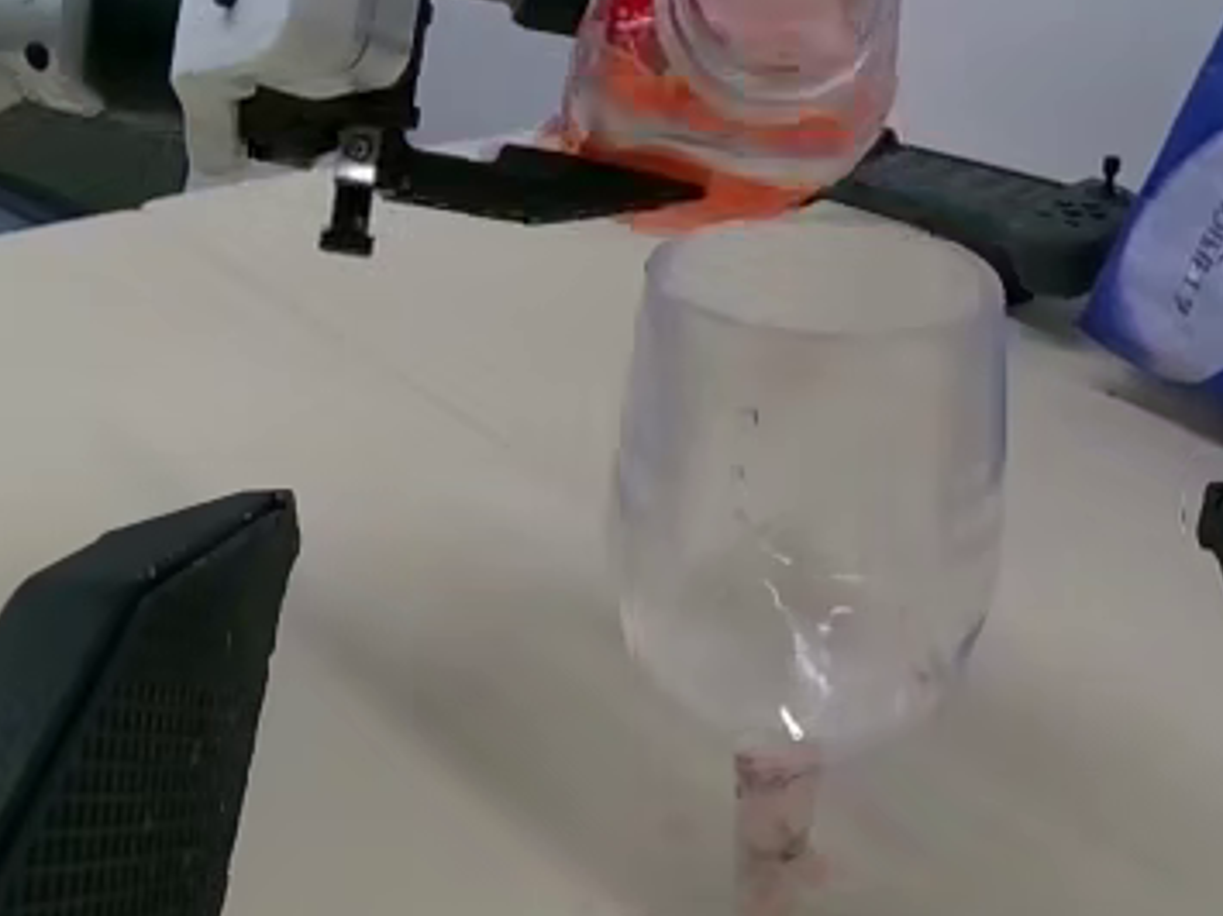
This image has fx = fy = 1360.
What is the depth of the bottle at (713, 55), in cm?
27.5
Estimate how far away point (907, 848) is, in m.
0.343
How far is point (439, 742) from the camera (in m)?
0.370
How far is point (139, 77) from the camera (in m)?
0.300
